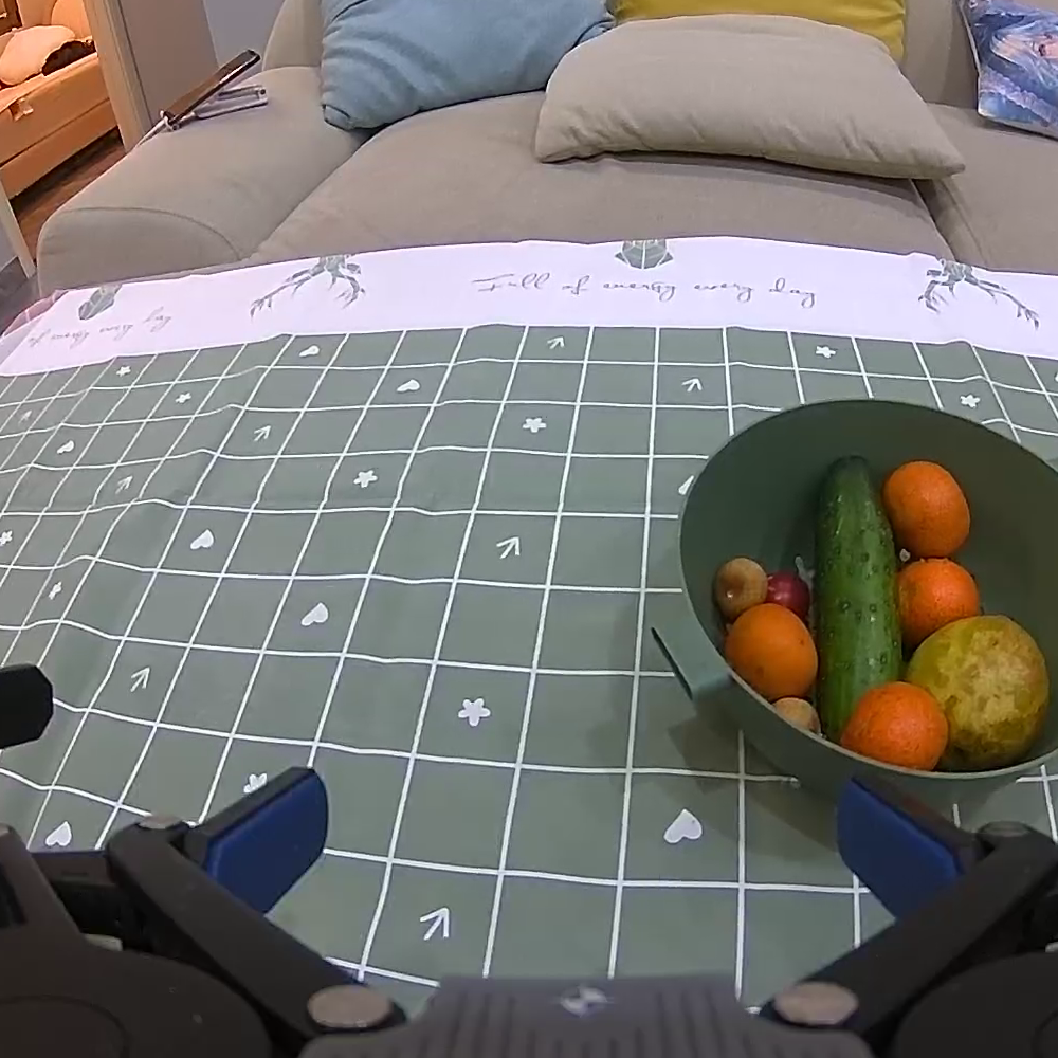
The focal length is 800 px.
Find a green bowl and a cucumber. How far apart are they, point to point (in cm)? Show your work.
Green bowl: pixel (1040, 551), depth ~ 32.7 cm
Cucumber: pixel (858, 633), depth ~ 31.2 cm
Difference in the image plane ~ 10.6 cm
Depth difference = 32.7 - 31.2 = 1.5 cm
Straight-line distance = sqrt(difference in the image plane**2 + depth difference**2) = sqrt(10.6**2 + 1.5**2) = 10.7 cm
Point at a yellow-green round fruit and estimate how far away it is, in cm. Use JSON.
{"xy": [981, 667], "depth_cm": 27.7}
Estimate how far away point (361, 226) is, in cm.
71.4
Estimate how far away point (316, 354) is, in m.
0.552
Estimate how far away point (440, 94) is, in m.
0.939
